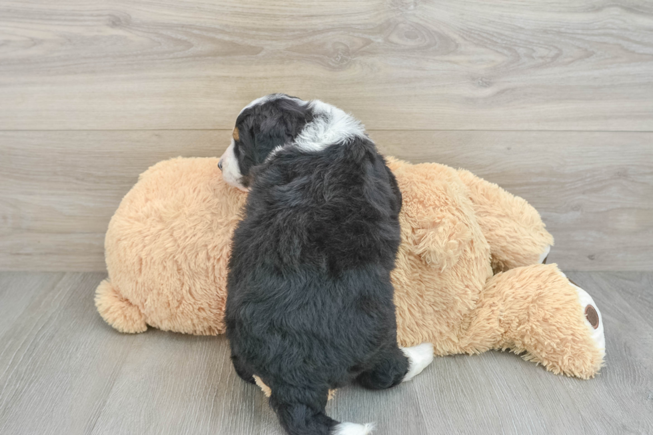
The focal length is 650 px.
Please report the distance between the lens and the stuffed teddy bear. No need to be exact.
874mm.

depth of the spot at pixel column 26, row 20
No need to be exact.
974mm.

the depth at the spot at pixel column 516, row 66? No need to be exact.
987mm.

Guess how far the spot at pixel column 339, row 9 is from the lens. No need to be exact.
957mm.

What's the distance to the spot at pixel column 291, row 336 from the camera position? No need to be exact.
722mm.

